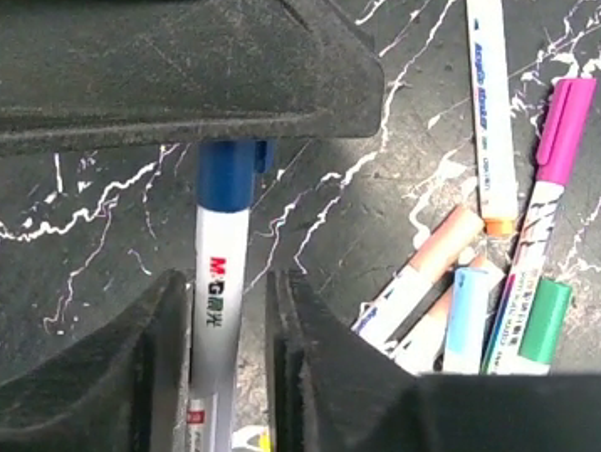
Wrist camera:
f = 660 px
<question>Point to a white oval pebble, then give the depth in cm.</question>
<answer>not found</answer>
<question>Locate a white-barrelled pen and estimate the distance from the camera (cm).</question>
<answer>[212, 370], 14 centimeters</answer>
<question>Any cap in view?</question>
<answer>yes</answer>
